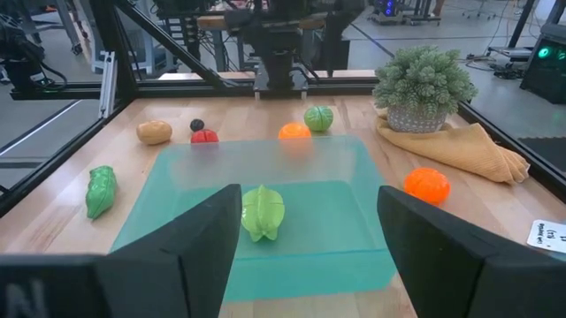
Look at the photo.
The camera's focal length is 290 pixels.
**Question:** If the robot shifts sideways to the camera's right, does it go toward or away from the bushy green plant?
**Answer:** toward

**Question:** Which arrow key, right or left, moves a cursor on this image from the bushy green plant toward the green fruit seen at <319, 116>?
**Answer:** left

**Question:** In top-left-origin pixel coordinates, is the y of the orange seen at <427, 184> minus the y of the green fruit seen at <319, 116> positive or negative?
**Answer:** positive

**Question:** Which way should the orange seen at <427, 184> be pushed to move it toward the nearest side edge of the photo, right or left?
**Answer:** right

**Question:** If I widen the canvas only on the side opposite where the green fruit seen at <319, 116> lies relative to the gripper, do I extend the left or right edge?
**Answer:** left

**Question:** Measuring x from the photo's centre, increasing to the right, is the orange seen at <427, 184>'s horizontal error negative or positive?
**Answer:** positive

